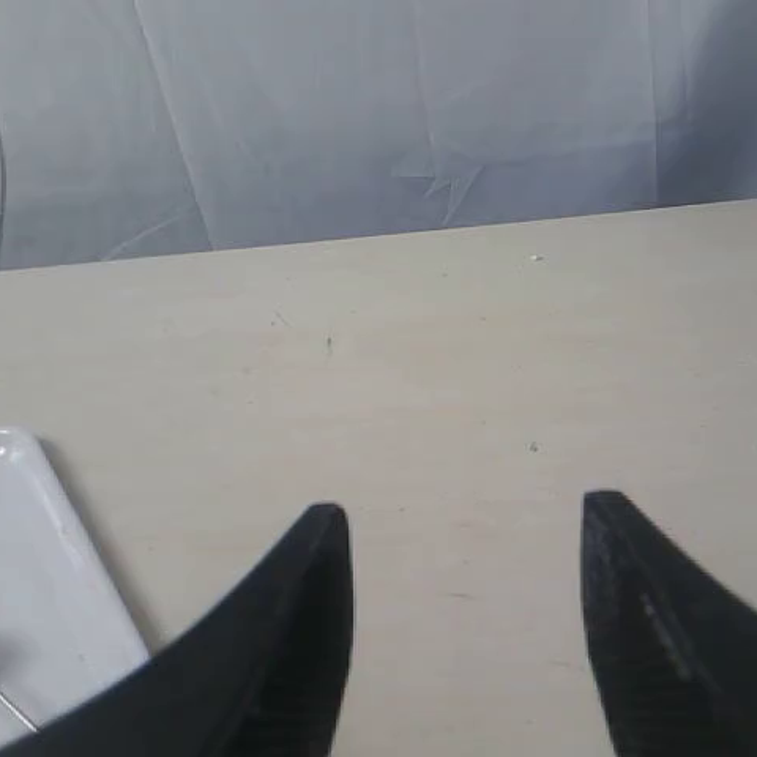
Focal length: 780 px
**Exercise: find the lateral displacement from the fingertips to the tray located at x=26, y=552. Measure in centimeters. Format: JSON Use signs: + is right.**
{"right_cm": -20.1}

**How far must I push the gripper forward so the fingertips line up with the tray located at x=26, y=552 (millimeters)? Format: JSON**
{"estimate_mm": 211}

